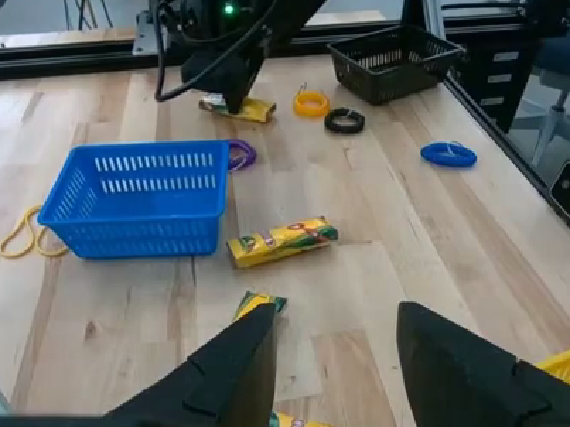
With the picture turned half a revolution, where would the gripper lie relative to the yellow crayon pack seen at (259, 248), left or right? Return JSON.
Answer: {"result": "left"}
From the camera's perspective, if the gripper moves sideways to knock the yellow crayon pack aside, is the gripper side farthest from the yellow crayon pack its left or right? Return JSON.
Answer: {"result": "right"}
